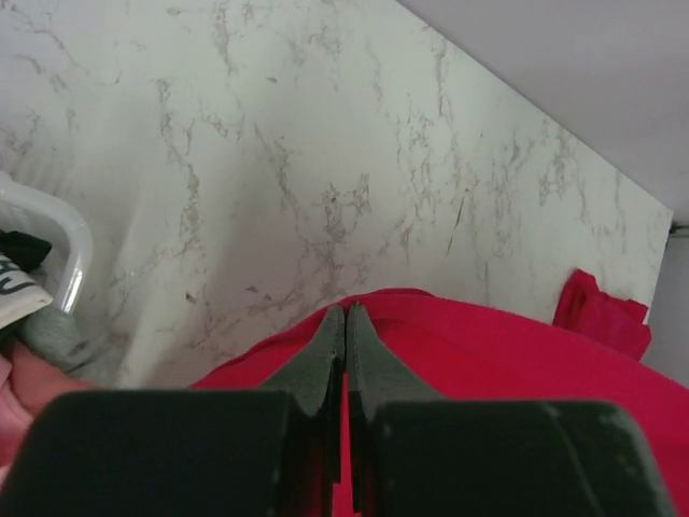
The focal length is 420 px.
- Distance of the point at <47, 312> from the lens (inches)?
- 11.1 in
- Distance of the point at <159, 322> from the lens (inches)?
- 16.3 in
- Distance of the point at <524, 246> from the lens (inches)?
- 25.3 in
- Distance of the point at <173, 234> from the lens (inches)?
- 16.4 in
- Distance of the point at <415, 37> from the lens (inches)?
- 21.1 in
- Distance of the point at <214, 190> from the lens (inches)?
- 17.0 in
